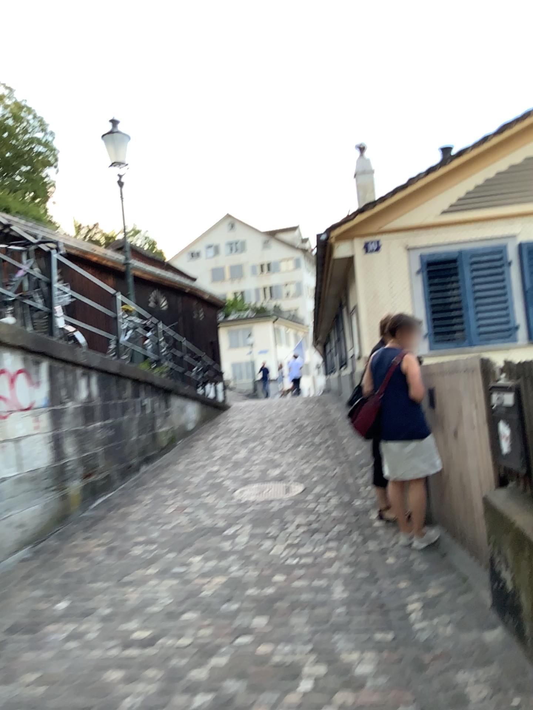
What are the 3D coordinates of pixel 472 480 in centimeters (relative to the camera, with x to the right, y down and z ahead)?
(109, 70, 312)

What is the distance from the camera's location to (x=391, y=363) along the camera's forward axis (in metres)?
4.06

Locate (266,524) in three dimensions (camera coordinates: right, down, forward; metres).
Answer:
(0.01, 1.41, 4.70)

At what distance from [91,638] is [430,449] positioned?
241 cm

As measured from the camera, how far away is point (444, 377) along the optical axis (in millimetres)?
3754

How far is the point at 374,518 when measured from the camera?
4.61 meters

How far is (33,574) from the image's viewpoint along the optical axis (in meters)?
3.93

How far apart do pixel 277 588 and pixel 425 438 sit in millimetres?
1416

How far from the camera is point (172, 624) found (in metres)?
3.08

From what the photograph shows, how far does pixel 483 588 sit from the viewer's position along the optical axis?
122 inches

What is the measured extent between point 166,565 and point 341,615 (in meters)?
1.38

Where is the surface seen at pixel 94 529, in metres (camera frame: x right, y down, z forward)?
(-1.43, 1.53, 4.93)

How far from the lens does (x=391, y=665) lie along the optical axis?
2559mm

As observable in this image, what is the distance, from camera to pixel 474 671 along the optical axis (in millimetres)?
2428

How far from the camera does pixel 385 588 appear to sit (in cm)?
335

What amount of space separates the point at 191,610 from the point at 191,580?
1.45 ft
